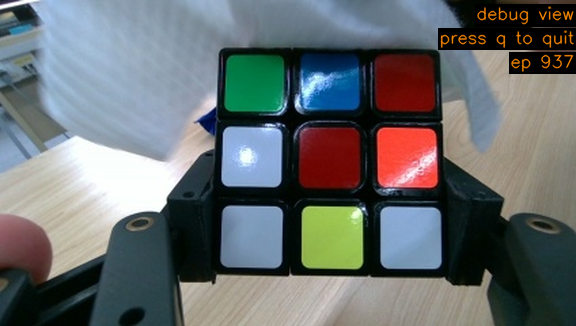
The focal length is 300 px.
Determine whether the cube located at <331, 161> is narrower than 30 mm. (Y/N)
N
